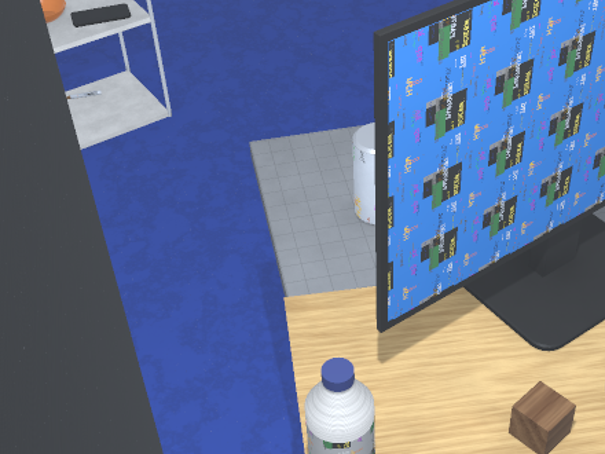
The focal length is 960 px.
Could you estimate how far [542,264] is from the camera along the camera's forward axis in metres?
1.134

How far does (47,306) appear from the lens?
0.894m

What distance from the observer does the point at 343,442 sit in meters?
0.878

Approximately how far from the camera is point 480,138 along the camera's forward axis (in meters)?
0.905

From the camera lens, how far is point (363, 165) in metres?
1.188

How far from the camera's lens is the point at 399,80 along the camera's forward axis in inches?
31.44

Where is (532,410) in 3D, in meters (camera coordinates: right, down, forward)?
(0.233, 0.186, 0.951)

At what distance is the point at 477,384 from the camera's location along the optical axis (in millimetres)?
1040

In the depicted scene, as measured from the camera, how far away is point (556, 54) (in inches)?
35.49

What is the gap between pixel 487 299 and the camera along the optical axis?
1.122 meters

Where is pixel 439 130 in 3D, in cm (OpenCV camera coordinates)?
(12.4, -8.8, 86.3)

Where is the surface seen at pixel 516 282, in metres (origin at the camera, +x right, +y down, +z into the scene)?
(0.258, 0.067, 1.140)

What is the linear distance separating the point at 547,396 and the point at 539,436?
4.3 centimetres
